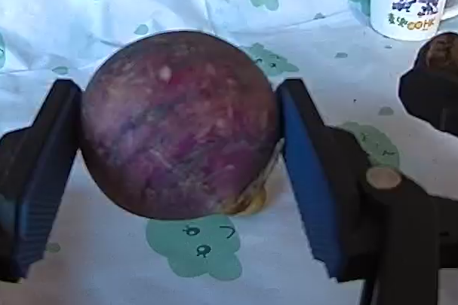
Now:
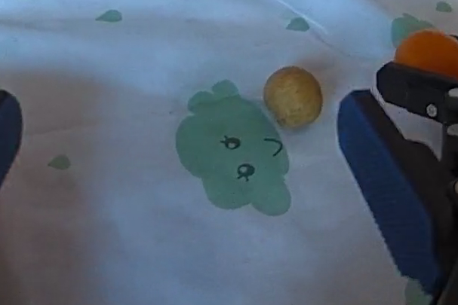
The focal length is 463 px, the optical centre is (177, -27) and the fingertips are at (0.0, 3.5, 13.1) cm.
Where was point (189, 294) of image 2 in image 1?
out of view
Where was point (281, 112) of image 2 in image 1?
[233, 206]
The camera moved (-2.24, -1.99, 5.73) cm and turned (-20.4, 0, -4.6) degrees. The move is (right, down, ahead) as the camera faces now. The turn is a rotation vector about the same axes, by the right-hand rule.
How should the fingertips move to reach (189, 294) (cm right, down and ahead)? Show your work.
Match in image 1: out of view, so can't triangulate
Depth ≈ 12.7 cm
Right of the camera ≈ 0.4 cm
Down from the camera ≈ 10.7 cm
From the fingertips = (right, down, depth) - fingertips = (0.4, 10.7, 12.7) - (0.0, 3.5, 13.1) = (0.4, 7.2, -0.4) cm
Would the fingertips close on that exact spot? no
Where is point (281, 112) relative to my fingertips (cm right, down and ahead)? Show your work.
Match in image 1: (233, 206)
Lens distortion: too large to triangulate
Depth ≈ 18.0 cm
Right of the camera ≈ 4.2 cm
Down from the camera ≈ 5.7 cm
From the fingertips = (right, down, depth) - fingertips = (4.2, 5.7, 18.0) - (0.0, 3.5, 13.1) = (4.2, 2.2, 4.9) cm
Would the fingertips close on that exact spot? no
